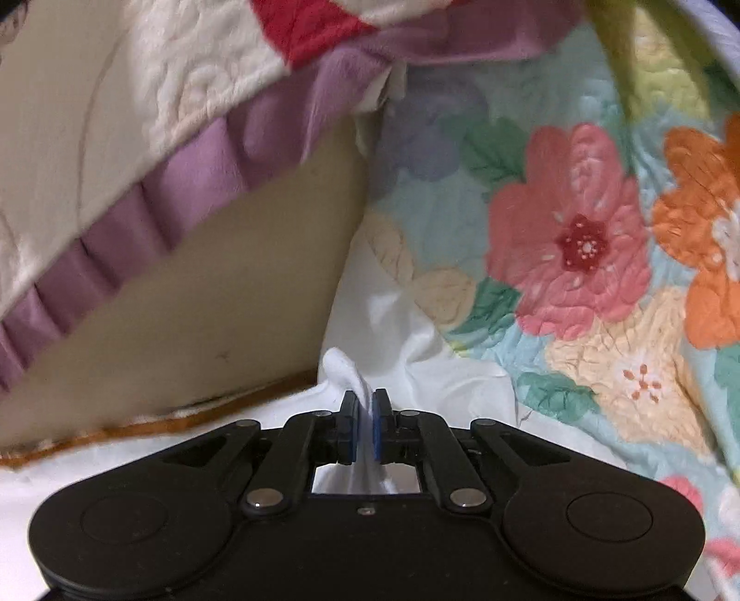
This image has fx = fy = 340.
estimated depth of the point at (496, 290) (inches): 9.1
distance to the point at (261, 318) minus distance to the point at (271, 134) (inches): 4.1
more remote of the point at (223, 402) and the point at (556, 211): point at (223, 402)
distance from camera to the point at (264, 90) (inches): 5.1
